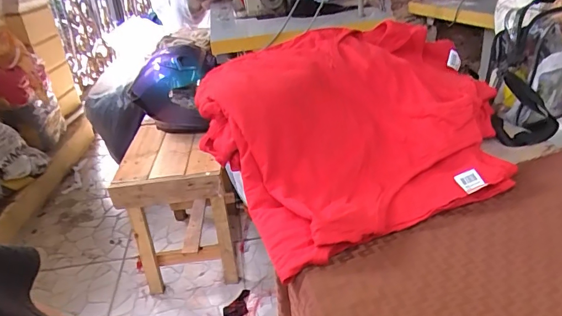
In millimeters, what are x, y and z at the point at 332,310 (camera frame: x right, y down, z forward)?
(52, 156, 423)

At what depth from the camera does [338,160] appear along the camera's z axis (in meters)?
0.61

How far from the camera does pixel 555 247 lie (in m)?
0.47

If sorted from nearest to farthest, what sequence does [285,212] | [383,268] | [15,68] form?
1. [383,268]
2. [285,212]
3. [15,68]

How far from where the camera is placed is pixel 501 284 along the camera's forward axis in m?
0.44

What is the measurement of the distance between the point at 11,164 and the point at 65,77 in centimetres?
88.7

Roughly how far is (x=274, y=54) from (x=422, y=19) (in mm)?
926

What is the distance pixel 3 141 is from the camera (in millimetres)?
1576

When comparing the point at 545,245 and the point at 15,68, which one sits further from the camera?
the point at 15,68

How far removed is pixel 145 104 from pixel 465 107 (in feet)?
3.19

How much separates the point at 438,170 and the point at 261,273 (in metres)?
0.93

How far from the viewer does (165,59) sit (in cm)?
122.5

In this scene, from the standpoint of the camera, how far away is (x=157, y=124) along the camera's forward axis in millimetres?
1343

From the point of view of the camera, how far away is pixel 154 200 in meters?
1.12

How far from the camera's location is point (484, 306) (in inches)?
16.32

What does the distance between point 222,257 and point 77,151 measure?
1.22 meters

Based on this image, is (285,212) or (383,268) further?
(285,212)

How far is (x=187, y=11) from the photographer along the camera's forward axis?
1799mm

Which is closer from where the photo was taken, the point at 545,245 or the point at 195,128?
the point at 545,245

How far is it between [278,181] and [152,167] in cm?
66.9

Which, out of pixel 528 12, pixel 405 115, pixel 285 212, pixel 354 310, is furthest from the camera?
pixel 528 12

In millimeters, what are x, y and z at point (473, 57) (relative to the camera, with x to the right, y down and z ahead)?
(721, -376, 1547)

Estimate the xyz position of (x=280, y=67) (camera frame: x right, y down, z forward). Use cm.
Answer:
(0.0, -15.5, 70.5)
